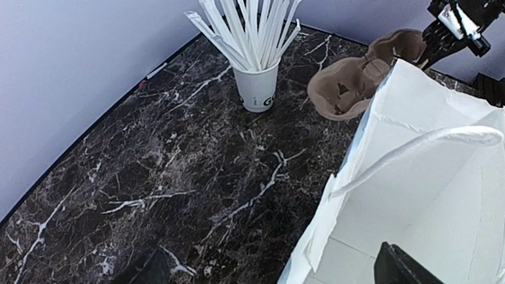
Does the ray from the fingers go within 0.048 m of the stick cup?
Nope.
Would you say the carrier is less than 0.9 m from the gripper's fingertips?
Yep.
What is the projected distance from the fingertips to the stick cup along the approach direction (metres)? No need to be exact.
0.41 m from the fingertips.
